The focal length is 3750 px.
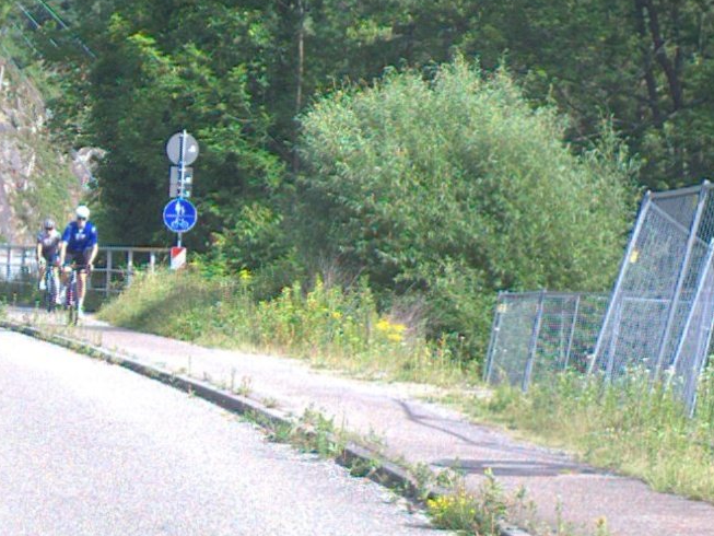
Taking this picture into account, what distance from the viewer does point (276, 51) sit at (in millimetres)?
71236

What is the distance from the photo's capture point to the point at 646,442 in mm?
26129

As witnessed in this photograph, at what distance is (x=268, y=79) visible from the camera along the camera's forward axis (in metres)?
70.7

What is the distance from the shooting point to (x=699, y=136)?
6302 cm

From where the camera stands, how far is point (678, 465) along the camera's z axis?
2267 centimetres

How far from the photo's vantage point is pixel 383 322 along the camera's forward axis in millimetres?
47929

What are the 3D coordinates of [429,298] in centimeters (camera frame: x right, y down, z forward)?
(98, 41, 5081)

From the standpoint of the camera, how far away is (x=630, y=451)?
2526cm

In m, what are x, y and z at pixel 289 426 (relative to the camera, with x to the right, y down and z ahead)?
(-0.52, 1.22, 29.24)

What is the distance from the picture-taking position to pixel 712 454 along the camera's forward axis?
22113mm

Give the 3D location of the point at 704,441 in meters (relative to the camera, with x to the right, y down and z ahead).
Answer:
(2.38, 1.18, 25.95)

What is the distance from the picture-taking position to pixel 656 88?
69570 millimetres
